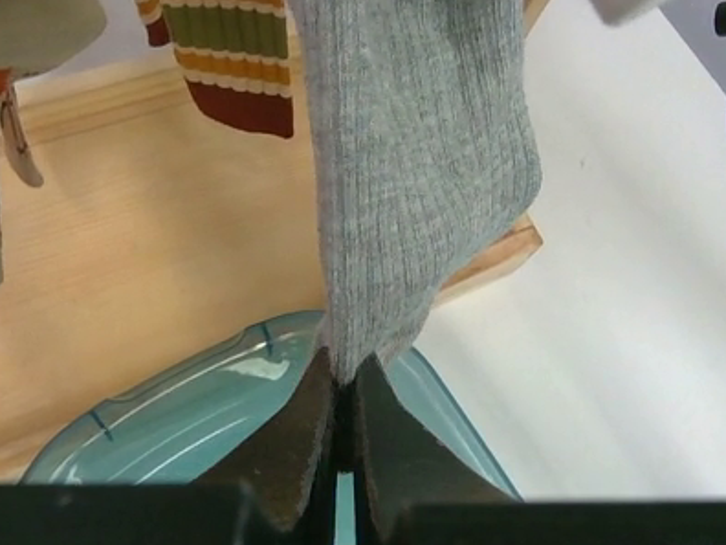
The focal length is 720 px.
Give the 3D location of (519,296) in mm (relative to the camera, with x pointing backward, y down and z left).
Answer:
(-552, 18, -119)

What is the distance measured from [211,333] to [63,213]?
0.433 feet

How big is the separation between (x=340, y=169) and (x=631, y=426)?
473mm

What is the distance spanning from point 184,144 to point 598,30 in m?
0.42

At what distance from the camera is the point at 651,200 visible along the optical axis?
62.1cm

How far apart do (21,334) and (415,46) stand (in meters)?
0.40

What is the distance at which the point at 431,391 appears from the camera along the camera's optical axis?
41.7 cm

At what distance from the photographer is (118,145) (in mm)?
516

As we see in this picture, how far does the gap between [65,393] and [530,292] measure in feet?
1.11

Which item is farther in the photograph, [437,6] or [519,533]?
[437,6]

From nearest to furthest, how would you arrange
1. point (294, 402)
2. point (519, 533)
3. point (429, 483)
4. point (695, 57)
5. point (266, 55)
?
point (519, 533) < point (429, 483) < point (294, 402) < point (266, 55) < point (695, 57)

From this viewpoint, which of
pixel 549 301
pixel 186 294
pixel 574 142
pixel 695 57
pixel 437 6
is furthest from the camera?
pixel 695 57

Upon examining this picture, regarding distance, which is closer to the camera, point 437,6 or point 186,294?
point 437,6

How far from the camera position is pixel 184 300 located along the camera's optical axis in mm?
484

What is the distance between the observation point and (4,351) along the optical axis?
1.452 feet

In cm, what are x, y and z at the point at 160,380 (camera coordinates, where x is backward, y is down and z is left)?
(-38.5, 5.8, 10.9)

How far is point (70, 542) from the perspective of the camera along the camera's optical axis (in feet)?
0.11

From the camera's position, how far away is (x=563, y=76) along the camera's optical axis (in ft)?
2.15

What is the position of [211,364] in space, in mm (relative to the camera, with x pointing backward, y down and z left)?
(-395, 51, 84)

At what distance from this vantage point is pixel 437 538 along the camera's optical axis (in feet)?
0.11

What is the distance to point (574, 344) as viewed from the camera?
1.792ft

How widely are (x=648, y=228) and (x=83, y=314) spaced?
0.45 m

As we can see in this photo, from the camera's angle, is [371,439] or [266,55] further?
[266,55]
